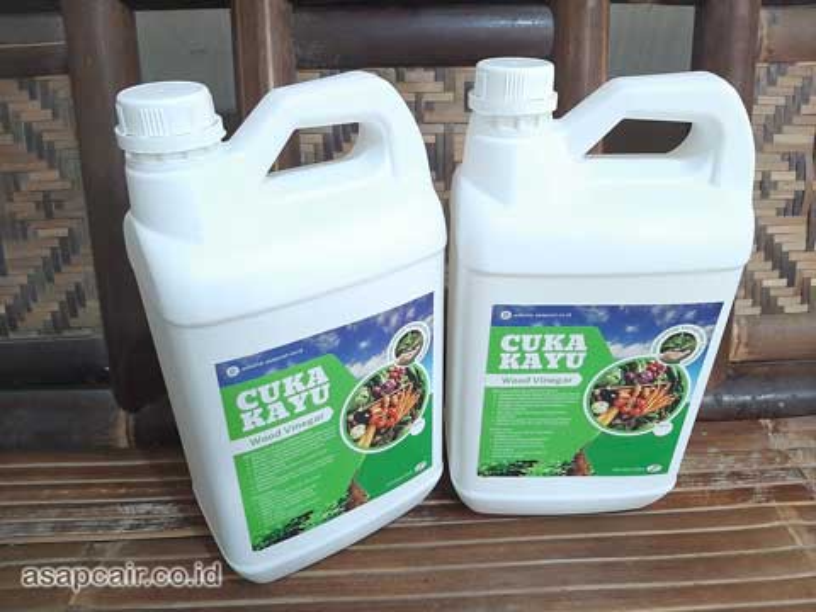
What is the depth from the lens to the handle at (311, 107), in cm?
36.6
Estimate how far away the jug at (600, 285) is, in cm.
44.5
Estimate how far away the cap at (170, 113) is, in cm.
31.7
